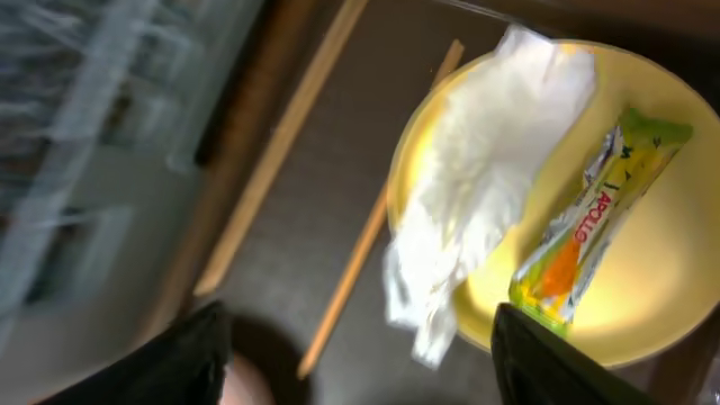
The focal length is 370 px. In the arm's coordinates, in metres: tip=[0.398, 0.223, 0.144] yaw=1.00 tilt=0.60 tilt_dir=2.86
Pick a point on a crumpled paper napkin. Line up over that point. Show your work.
Crumpled paper napkin: pixel (484, 192)
Where the gripper would land: (396, 291)
Gap right in the picture ≈ 0.051 m
Gap up in the picture ≈ 0.056 m
Picture right, in the arm's axes = (cos(yaw), sin(yaw)) = (cos(1.00), sin(1.00)) = (0.540, 0.841)
Picture up, in the arm's axes = (-sin(yaw), cos(yaw)) = (-0.841, 0.540)
Move = gap right × picture right + gap up × picture up = 0.051 × (0.540, 0.841) + 0.056 × (-0.841, 0.540) = (-0.020, 0.073) m
Goal = tip + move = (0.398, 0.223) + (-0.020, 0.073) = (0.378, 0.296) m
Distance to move = √((-0.020)² + 0.073²) = 0.076 m
Lined up already (within 0.02 m)? 0.076 ≥ 0.02, so no
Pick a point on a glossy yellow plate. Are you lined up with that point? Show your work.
Glossy yellow plate: pixel (675, 270)
Where the gripper would land: (396, 291)
Gap right in the picture ≈ 0.150 m
Gap up in the picture ≈ 0.012 m
Picture right, in the arm's axes = (cos(yaw), sin(yaw)) = (cos(1.00), sin(1.00)) = (0.540, 0.841)
Picture up, in the arm's axes = (-sin(yaw), cos(yaw)) = (-0.841, 0.540)
Move = gap right × picture right + gap up × picture up = 0.150 × (0.540, 0.841) + 0.012 × (-0.841, 0.540) = (0.071, 0.133) m
Goal = tip + move = (0.398, 0.223) + (0.071, 0.133) = (0.469, 0.356) m
Distance to move = √(0.071² + 0.133²) = 0.151 m
Lined up (within 0.02 m)? 0.151 ≥ 0.02, so no
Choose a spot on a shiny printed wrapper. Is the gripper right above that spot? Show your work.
Shiny printed wrapper: pixel (579, 230)
Where the gripper would land: (396, 291)
Gap right in the picture ≈ 0.100 m
Gap up in the picture ≈ 0.035 m
Picture right, in the arm's axes = (cos(yaw), sin(yaw)) = (cos(1.00), sin(1.00)) = (0.540, 0.841)
Picture up, in the arm's axes = (-sin(yaw), cos(yaw)) = (-0.841, 0.540)
Move = gap right × picture right + gap up × picture up = 0.100 × (0.540, 0.841) + 0.035 × (-0.841, 0.540) = (0.025, 0.103) m
Goal = tip + move = (0.398, 0.223) + (0.025, 0.103) = (0.423, 0.326) m
Distance to move = √(0.025² + 0.103²) = 0.106 m
Lined up (within 0.02 m)? 0.106 ≥ 0.02, so no
